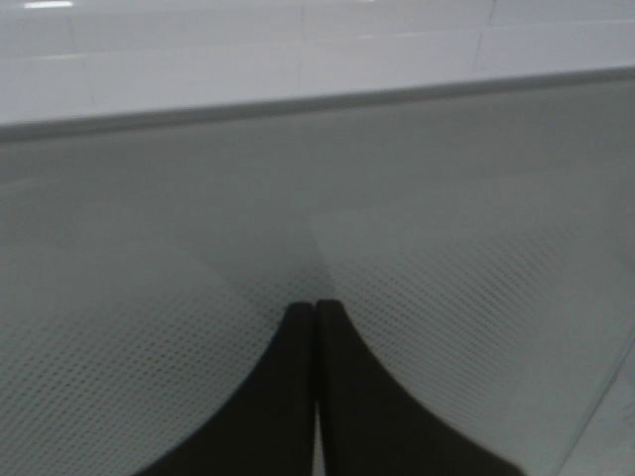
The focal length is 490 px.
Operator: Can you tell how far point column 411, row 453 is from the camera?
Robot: 6.1 centimeters
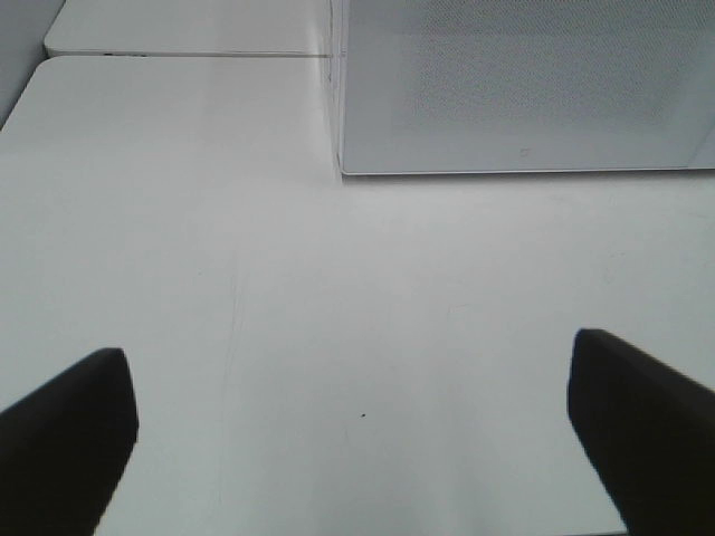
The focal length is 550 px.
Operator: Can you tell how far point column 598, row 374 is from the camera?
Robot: 10.9 centimeters
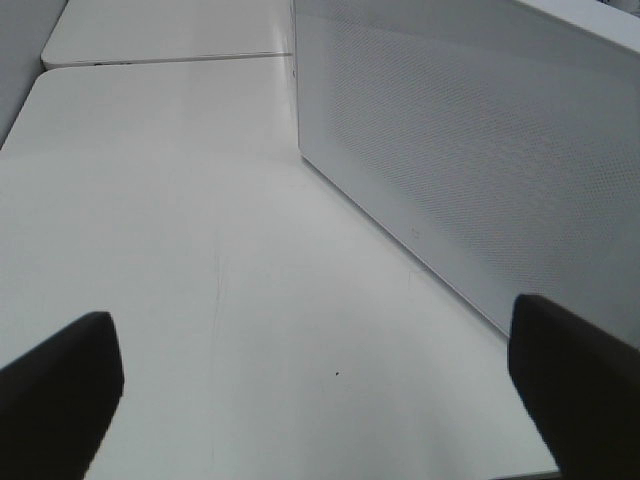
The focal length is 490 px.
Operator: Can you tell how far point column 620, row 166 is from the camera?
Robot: 25.2 centimeters
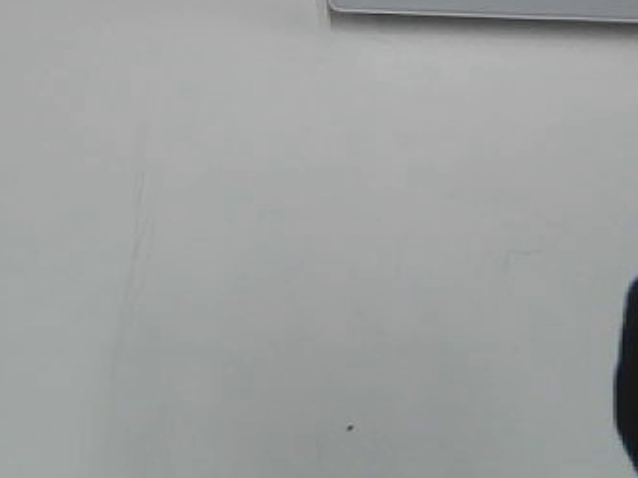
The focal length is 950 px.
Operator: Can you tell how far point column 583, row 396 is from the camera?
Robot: 40.8 centimeters
